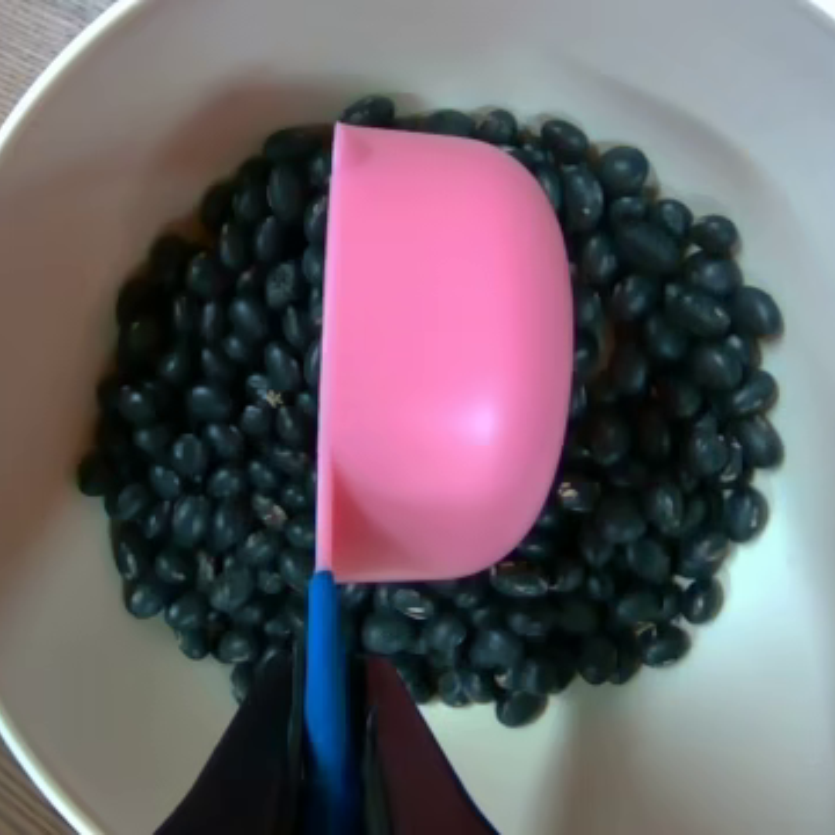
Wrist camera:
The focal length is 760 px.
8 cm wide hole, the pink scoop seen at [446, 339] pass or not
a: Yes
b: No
a
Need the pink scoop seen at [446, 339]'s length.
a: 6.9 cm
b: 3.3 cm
a
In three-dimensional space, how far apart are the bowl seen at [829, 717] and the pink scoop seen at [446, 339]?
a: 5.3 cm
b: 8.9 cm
b
